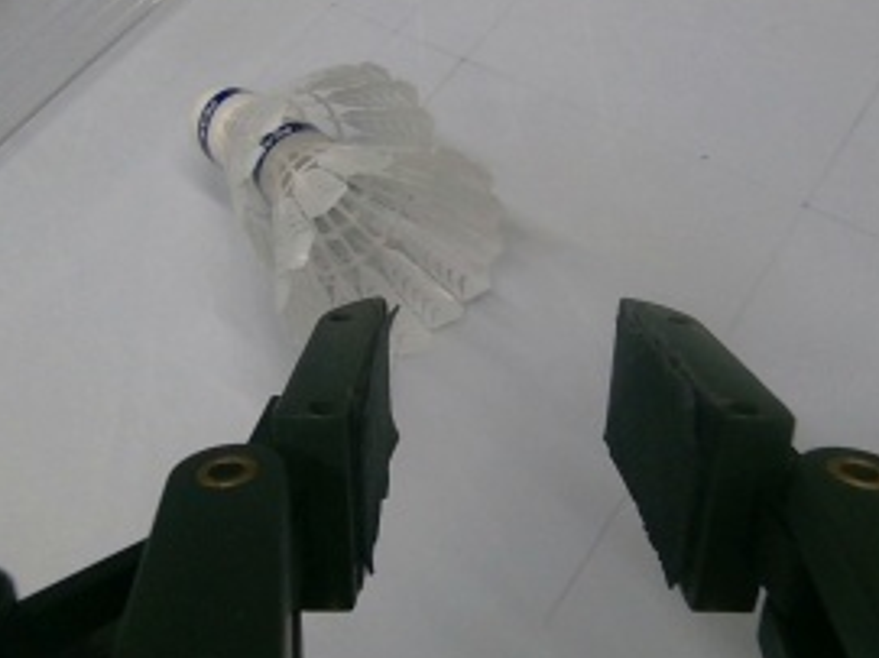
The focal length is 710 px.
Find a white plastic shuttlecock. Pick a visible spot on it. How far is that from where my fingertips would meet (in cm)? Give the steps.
Where the fingertips would meet: at (502, 381), depth ≈ 11.2 cm
White plastic shuttlecock: at (368, 205), depth ≈ 21.7 cm
Forward = object depth − fingertip depth = 21.7 − 11.2 = 10.5 cm
Right of the fingertips ≈ -3.3 cm
Down from the fingertips ≈ -4.8 cm
Total distance = √(forward² + right² + down²) = √(10.5² + (-3.3)² + (-4.8)²) = 12.0 cm
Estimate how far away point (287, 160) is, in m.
0.177
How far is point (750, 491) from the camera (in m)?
0.074
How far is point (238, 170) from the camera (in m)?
0.187
